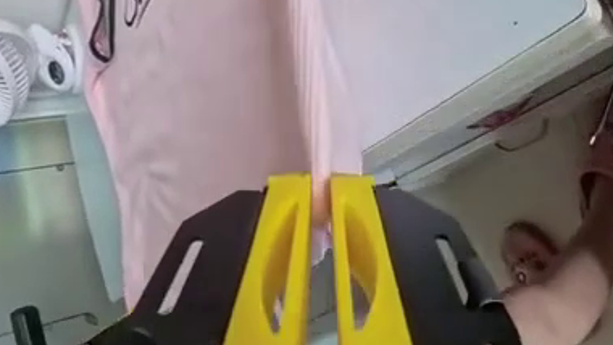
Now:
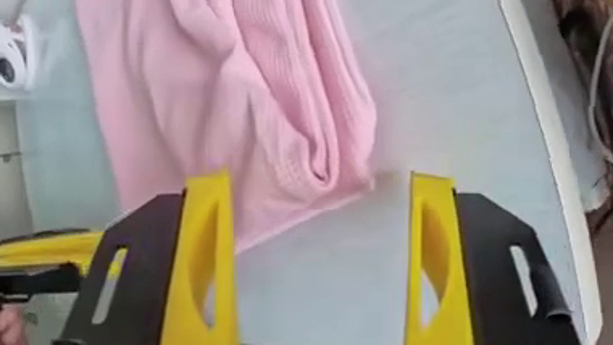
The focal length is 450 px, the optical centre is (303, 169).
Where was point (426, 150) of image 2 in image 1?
out of view
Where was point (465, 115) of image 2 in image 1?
out of view
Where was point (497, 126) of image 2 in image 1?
out of view
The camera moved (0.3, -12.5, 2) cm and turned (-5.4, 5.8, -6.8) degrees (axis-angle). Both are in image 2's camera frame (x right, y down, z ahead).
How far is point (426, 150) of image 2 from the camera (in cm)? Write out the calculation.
In image 1: out of view, so can't triangulate
Estimated depth ≈ 16.5 cm
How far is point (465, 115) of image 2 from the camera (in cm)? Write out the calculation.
In image 1: out of view, so can't triangulate
Estimated depth ≈ 15.3 cm
